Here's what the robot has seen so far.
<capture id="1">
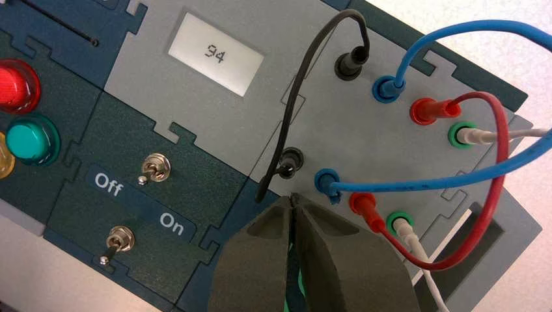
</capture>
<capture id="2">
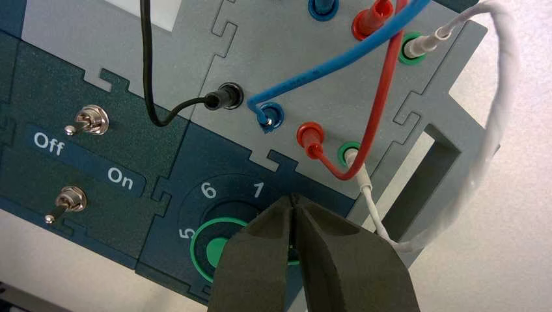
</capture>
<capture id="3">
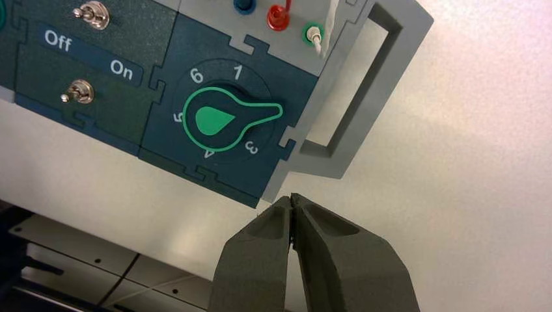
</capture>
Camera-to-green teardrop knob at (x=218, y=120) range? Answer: 0.175 m
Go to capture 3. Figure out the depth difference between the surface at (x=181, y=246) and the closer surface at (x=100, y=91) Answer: 0.150 m
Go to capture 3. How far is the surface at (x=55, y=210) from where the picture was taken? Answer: 0.345 m
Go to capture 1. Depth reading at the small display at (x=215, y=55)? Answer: 0.149 m
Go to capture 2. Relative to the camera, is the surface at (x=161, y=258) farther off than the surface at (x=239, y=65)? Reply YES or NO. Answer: YES
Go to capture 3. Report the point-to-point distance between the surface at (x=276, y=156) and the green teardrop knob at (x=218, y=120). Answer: 0.050 m
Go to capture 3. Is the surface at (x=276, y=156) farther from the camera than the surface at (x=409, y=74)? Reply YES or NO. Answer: NO
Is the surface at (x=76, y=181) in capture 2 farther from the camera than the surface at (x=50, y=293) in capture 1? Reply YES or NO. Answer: NO
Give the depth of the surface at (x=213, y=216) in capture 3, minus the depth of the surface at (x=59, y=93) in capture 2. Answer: 0.174 m
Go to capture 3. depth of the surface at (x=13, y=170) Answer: 0.329 m
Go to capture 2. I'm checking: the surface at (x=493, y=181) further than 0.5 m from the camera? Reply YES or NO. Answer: NO
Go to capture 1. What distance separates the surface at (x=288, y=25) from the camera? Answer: 0.142 m
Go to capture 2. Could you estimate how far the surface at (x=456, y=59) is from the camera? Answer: 0.126 m
